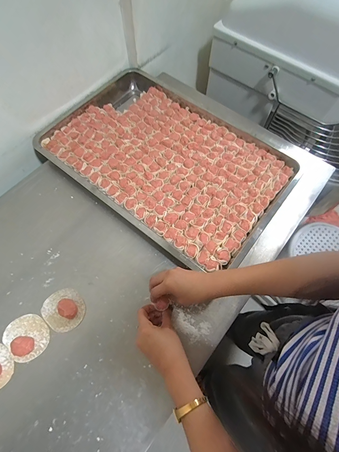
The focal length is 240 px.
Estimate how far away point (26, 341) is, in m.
0.466
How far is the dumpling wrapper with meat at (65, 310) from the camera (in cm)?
49.1
